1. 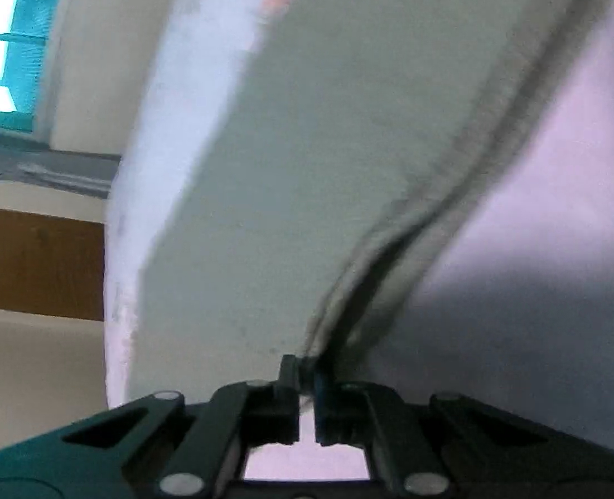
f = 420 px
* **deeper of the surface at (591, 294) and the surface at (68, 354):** The surface at (68, 354)
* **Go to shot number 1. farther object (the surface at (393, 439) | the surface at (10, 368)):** The surface at (10, 368)
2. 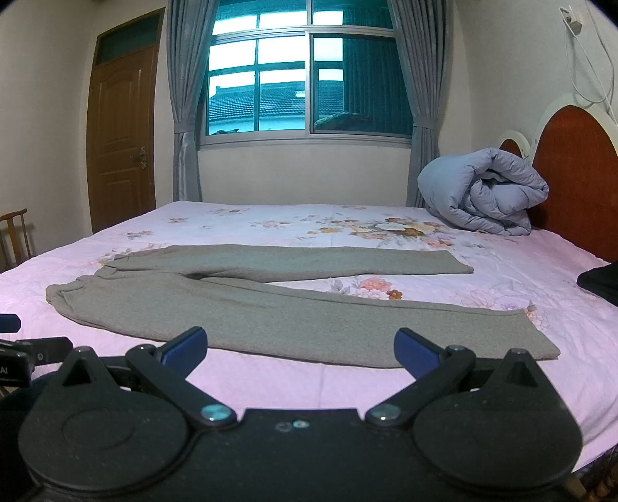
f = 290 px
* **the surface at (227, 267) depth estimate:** 0.547 m
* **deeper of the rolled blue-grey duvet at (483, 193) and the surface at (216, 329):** The rolled blue-grey duvet at (483, 193)
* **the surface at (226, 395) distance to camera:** 0.268 m
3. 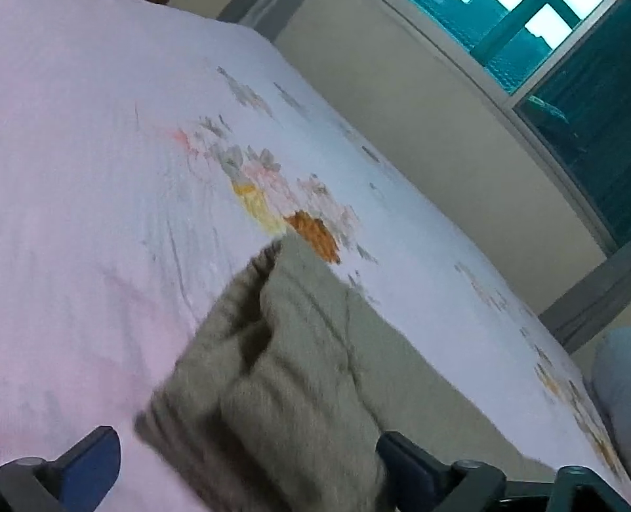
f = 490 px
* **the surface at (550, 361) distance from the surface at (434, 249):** 0.447 m
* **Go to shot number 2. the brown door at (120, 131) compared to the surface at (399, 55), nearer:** The surface at (399, 55)
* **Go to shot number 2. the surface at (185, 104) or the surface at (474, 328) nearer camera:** The surface at (474, 328)
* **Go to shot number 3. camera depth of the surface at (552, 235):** 1.831 m
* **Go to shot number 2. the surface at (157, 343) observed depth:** 0.337 m
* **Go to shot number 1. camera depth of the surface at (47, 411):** 2.005 m
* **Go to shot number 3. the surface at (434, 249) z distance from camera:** 0.778 m
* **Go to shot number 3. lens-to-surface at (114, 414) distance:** 0.135 m
